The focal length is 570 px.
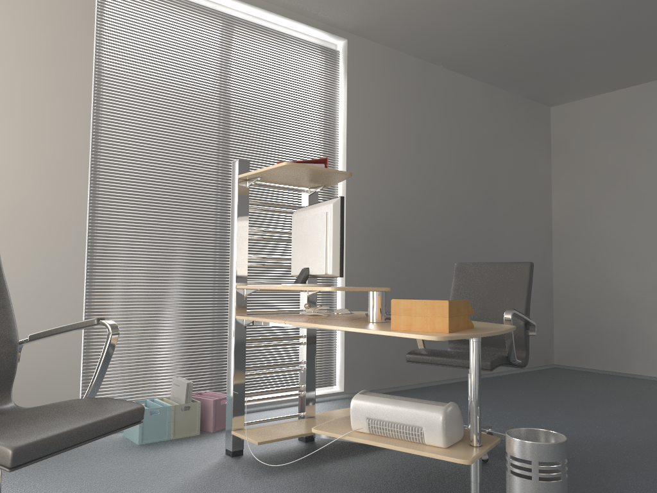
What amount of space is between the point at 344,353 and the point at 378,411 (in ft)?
7.36

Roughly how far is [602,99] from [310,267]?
15.9ft

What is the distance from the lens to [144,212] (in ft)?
12.0

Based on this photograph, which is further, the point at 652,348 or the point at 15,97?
the point at 652,348

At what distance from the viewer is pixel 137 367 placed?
3.59 metres

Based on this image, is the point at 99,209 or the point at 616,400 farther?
the point at 616,400

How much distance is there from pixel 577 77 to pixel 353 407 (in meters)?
4.70

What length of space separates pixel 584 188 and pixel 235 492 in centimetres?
527

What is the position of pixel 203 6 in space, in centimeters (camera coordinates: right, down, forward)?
(-87, -168, 399)

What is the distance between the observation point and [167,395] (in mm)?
3707

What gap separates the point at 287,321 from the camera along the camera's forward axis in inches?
102

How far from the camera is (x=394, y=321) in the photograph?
2.14 metres

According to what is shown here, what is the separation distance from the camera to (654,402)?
4.48m

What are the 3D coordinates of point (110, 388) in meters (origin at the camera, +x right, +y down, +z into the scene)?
(-1.34, 0.87, 3.48)

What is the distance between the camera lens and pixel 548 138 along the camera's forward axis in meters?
6.58

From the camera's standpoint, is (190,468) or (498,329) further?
(190,468)

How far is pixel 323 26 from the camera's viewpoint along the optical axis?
4562 millimetres

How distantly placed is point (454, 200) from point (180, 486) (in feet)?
12.5

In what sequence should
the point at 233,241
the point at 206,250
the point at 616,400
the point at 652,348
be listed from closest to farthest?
the point at 233,241 < the point at 206,250 < the point at 616,400 < the point at 652,348

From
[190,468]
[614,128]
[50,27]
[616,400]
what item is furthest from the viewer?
[614,128]

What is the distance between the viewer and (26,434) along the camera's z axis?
133 cm

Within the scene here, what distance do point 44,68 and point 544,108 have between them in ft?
17.4

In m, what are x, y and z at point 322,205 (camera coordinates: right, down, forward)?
(-0.03, -0.20, 2.74)
